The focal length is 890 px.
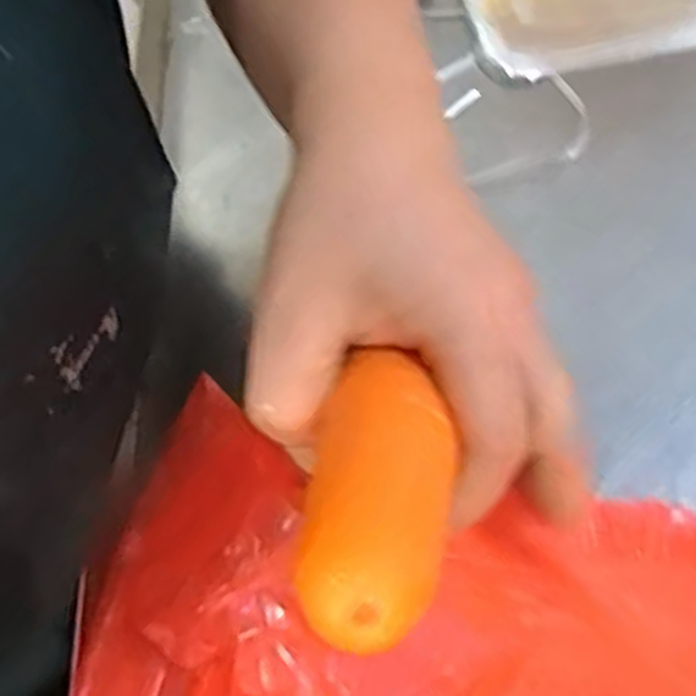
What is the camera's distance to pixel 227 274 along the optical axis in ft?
1.655

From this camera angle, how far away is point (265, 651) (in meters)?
0.344

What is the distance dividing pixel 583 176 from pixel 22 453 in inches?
12.85

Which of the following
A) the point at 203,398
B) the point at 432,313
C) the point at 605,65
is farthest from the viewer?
the point at 605,65

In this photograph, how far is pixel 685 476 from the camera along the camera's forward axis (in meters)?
0.409

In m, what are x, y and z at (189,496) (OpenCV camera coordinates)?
(-0.064, 0.060, 0.392)

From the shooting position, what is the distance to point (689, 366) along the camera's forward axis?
433mm

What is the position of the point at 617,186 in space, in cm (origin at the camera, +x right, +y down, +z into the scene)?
(15.4, -9.2, 48.5)

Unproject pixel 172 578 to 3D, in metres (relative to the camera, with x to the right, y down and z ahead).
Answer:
(-0.065, 0.086, 0.364)

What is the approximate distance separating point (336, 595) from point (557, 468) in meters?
0.109

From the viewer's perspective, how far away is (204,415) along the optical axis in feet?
1.346

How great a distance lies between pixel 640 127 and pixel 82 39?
35.0cm

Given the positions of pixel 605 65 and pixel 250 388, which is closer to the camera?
pixel 250 388

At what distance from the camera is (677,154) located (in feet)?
1.616

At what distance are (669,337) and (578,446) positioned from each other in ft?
0.699

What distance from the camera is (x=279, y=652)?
342mm

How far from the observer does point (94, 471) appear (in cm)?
36.3

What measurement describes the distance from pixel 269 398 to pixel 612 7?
1.329ft

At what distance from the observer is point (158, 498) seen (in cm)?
39.5

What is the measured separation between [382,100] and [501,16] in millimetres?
313

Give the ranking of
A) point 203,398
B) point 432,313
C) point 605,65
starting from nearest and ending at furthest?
point 432,313 < point 203,398 < point 605,65

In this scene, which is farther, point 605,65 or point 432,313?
point 605,65

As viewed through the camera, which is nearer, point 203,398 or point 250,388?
point 250,388
